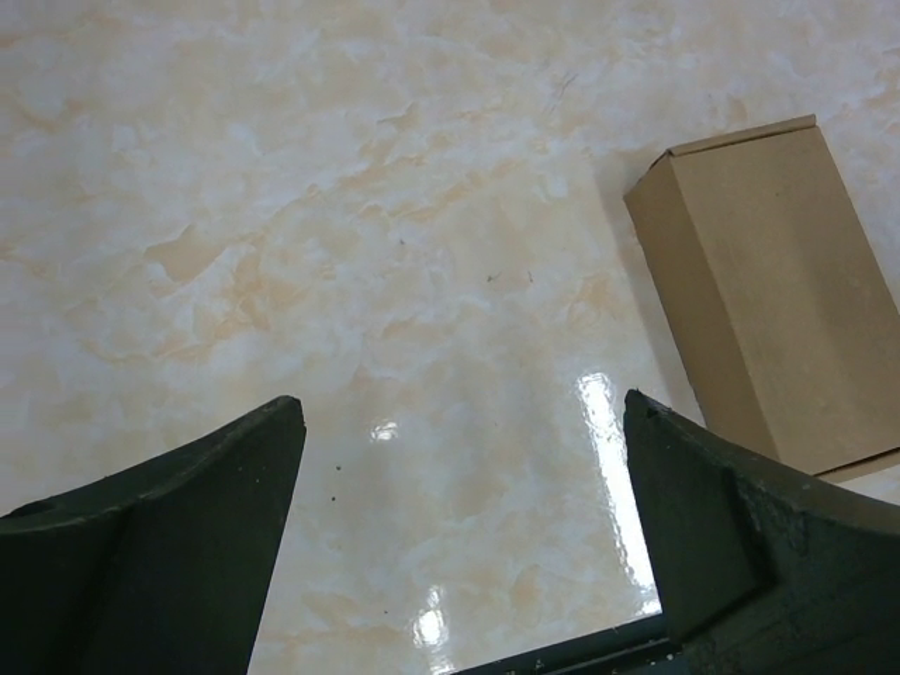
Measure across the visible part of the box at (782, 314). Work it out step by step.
True size ~ 17.6 cm
Edges: (719, 137), (837, 468)
Size in pixels = sqrt((837 - 719)**2 + (468 - 137)**2) = 351 px
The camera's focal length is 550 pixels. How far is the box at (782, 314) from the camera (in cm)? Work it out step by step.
Depth = focal length * true size / size in pixels = 550 * 17.6 / 351 = 27.6 cm
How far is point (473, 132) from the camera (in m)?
0.332
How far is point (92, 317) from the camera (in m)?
0.291
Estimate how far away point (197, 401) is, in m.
0.287
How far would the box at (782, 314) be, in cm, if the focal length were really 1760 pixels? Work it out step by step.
Depth = focal length * true size / size in pixels = 1760 * 17.6 / 351 = 88.3 cm
